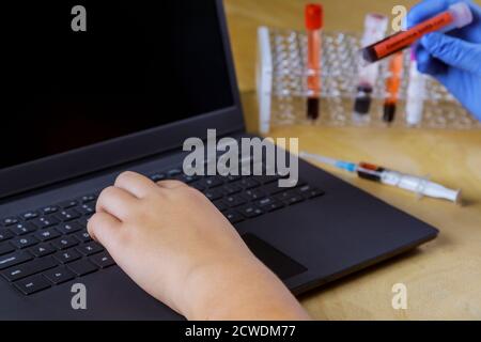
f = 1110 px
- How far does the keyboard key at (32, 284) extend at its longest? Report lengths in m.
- 0.020 m.
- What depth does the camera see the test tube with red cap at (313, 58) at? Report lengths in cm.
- 83.4 cm.
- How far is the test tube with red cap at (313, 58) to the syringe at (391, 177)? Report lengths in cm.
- 12.3 cm.
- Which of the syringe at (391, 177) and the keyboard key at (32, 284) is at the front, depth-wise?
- The keyboard key.
